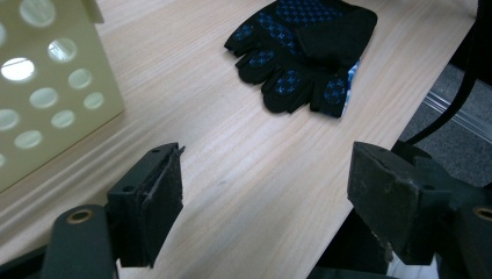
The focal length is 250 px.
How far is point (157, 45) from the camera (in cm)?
17.1
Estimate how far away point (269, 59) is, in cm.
16.6
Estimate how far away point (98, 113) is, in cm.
12.5
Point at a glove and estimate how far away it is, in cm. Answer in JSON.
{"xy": [301, 41], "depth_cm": 16.9}
